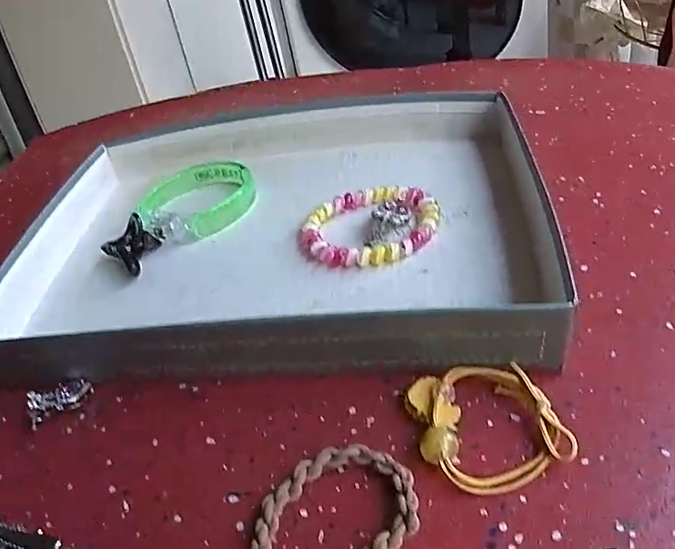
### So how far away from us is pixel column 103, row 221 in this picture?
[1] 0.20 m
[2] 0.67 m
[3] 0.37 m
[3] 0.37 m

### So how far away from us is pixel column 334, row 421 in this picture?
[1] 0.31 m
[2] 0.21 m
[2] 0.21 m

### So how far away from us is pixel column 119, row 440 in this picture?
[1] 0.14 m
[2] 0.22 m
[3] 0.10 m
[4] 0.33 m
[2] 0.22 m

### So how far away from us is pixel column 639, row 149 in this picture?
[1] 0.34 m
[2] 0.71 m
[1] 0.34 m

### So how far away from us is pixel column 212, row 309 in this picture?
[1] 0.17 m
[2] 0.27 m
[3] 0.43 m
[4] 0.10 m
[2] 0.27 m

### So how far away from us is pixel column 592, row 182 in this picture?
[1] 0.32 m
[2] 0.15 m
[1] 0.32 m

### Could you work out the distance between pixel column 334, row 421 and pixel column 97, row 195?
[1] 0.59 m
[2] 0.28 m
[2] 0.28 m

